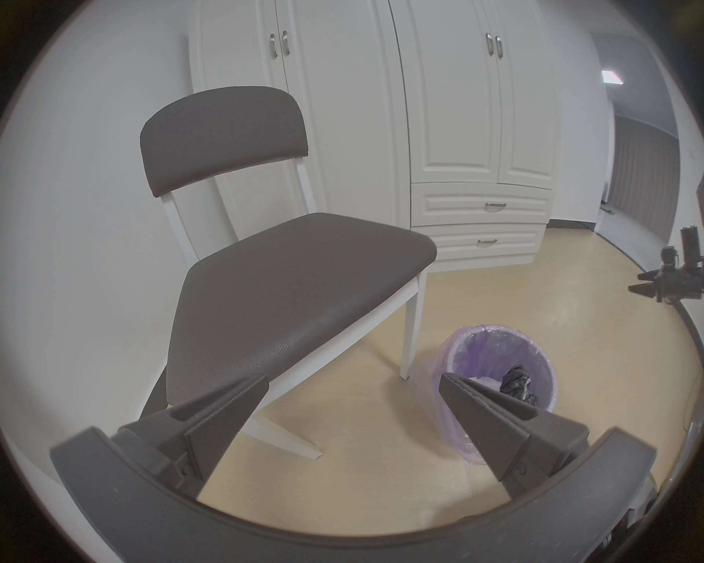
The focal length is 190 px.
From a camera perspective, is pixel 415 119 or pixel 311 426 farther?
pixel 415 119

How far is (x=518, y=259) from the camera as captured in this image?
850mm

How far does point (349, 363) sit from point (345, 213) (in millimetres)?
571

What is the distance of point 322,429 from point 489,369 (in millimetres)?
452

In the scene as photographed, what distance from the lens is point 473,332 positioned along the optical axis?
357 mm

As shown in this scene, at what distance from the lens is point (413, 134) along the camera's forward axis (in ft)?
1.83

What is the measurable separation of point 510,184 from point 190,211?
1486mm

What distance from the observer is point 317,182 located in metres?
0.68

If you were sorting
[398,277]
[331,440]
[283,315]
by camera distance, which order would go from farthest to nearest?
[331,440] > [398,277] > [283,315]

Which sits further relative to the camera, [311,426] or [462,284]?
[462,284]

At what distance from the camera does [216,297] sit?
0.22m

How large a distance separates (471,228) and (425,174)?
0.34 metres

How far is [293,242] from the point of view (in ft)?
1.08

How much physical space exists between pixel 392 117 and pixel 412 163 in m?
0.18

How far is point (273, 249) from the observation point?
319 mm

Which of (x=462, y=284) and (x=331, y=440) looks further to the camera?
(x=462, y=284)

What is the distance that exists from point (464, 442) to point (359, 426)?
0.898ft

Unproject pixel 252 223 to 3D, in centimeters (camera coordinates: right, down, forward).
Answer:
(-44.0, -26.0, 76.3)

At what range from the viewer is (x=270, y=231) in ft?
1.34

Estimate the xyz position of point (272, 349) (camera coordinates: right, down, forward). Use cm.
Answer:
(-6.8, 5.8, 15.2)

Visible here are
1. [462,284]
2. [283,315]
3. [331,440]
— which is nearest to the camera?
[283,315]

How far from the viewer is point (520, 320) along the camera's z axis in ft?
1.96

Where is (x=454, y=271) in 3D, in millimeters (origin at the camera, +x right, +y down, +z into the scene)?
(537, -58, 916)
